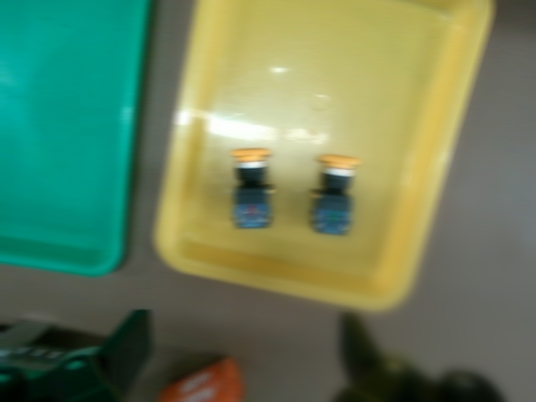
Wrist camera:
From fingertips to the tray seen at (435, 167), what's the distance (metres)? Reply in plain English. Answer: approx 0.252 m
